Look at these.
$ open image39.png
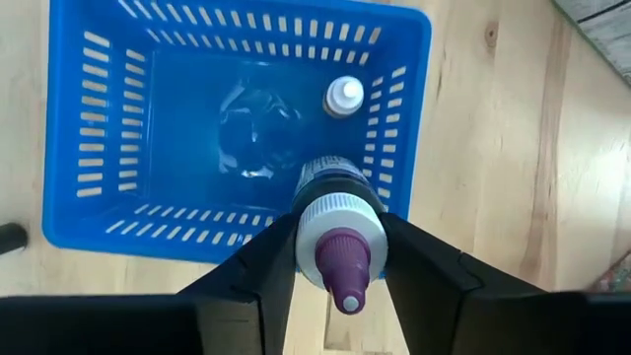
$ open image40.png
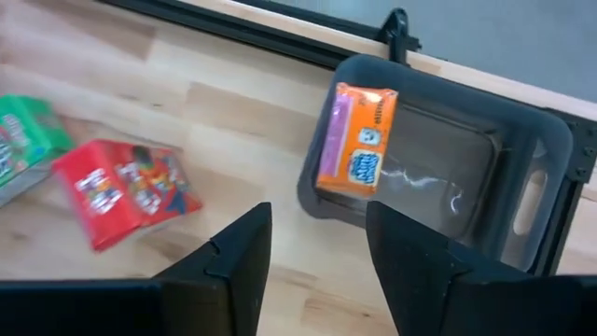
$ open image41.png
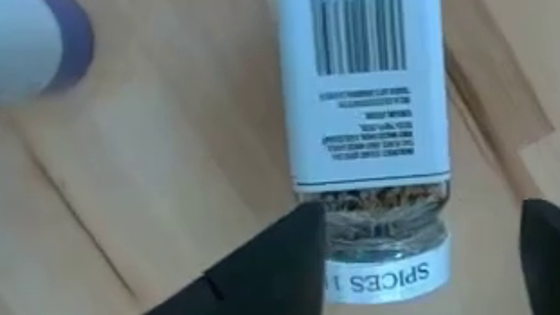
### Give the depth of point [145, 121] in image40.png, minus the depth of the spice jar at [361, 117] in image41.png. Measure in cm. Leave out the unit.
18.7

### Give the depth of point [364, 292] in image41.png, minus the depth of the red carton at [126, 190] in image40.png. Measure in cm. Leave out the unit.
-5.9

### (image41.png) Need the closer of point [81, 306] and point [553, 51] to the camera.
point [553, 51]

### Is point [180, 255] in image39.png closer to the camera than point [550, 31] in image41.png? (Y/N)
Y

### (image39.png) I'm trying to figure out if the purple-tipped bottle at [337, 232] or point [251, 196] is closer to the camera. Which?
purple-tipped bottle at [337, 232]

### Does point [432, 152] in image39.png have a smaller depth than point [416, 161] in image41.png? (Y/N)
N

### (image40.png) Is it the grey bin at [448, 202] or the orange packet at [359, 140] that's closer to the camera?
orange packet

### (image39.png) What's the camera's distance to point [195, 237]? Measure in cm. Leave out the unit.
14.8

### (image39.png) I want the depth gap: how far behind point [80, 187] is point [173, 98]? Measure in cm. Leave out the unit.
4.0

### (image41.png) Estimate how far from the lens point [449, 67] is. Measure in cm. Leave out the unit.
18.6

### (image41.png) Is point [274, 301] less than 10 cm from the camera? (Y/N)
Y

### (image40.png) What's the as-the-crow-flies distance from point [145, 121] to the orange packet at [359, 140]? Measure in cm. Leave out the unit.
25.3

